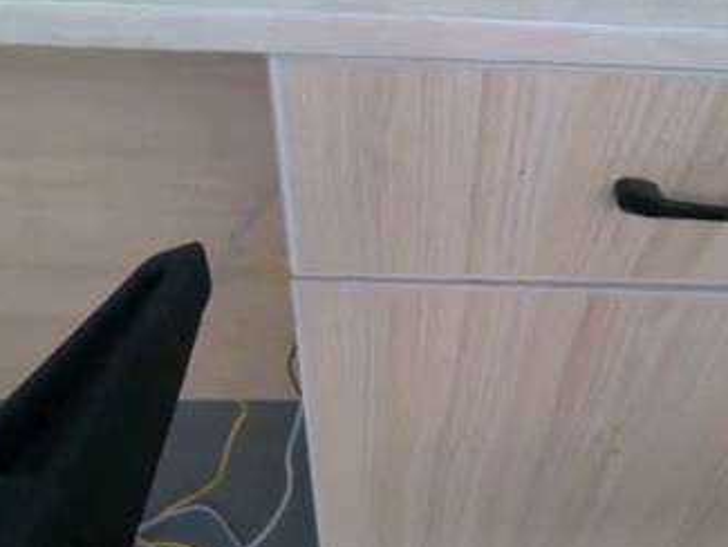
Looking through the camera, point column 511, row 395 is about 19.1 inches away.
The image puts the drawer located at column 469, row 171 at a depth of 13.4 inches.
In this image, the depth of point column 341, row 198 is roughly 13.9 inches.
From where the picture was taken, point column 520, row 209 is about 14.1 inches away.
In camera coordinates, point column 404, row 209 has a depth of 14.1 inches.
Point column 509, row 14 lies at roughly 11.5 inches from the camera.
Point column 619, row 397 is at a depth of 19.2 inches.
